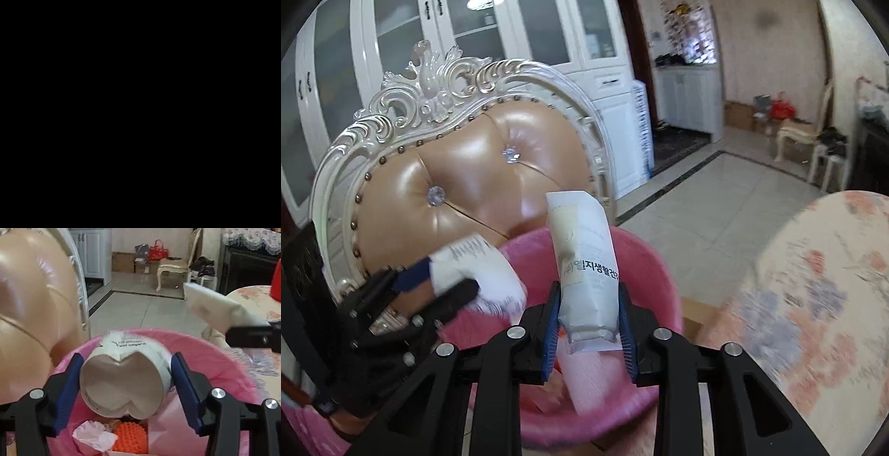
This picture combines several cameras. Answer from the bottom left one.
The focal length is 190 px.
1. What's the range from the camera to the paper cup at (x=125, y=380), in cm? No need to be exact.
Approximately 10 cm.
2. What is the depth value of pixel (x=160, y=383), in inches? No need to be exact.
Somewhere near 4 in.
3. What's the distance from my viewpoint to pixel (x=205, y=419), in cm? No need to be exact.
7 cm, roughly.
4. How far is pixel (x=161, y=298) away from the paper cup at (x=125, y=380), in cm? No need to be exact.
Looks like 266 cm.
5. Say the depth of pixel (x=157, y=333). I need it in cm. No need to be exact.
Approximately 29 cm.
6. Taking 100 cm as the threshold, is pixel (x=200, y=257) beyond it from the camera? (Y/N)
Y
